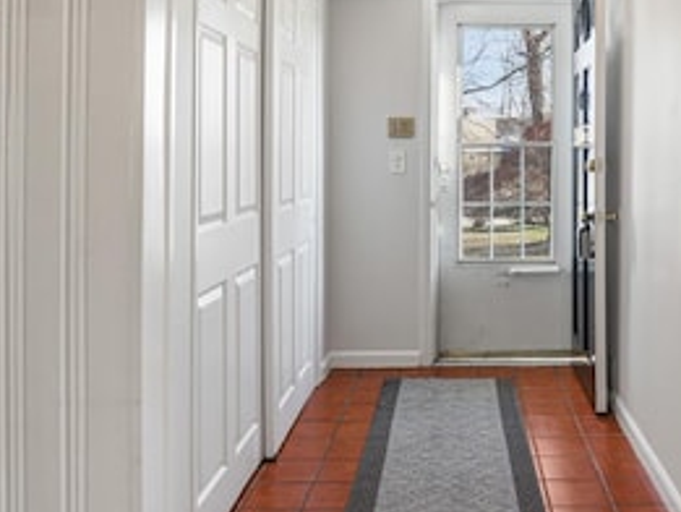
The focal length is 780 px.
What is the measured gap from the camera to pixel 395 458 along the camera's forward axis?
3270 millimetres

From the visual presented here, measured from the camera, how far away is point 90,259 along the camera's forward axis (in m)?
1.81

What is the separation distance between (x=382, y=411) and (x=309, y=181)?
3.85ft

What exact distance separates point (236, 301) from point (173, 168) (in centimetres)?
95

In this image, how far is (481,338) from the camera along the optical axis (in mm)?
4754

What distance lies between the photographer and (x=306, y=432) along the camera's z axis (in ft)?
12.0

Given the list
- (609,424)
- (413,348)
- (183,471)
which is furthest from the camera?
(413,348)

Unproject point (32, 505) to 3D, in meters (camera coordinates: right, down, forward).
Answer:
(-0.64, 0.52, 1.89)

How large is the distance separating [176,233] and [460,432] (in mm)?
1883

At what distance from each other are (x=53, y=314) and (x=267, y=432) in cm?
162

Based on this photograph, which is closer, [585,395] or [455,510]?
[455,510]

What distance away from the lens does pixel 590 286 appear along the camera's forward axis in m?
3.76

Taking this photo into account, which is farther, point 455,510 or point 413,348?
point 413,348

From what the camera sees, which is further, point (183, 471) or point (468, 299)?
point (468, 299)

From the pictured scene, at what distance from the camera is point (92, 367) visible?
184cm

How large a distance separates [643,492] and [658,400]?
1.07 ft

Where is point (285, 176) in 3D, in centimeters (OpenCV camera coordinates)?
(-22, -36, 347)

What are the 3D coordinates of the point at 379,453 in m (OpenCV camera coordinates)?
(0.18, 0.79, 3.34)

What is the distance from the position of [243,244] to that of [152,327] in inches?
43.0

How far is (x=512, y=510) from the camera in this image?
9.01 ft

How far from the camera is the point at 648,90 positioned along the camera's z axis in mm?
2848

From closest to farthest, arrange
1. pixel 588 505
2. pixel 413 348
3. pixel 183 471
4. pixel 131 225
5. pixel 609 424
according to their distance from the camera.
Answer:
1. pixel 131 225
2. pixel 183 471
3. pixel 588 505
4. pixel 609 424
5. pixel 413 348

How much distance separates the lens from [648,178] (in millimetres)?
2888
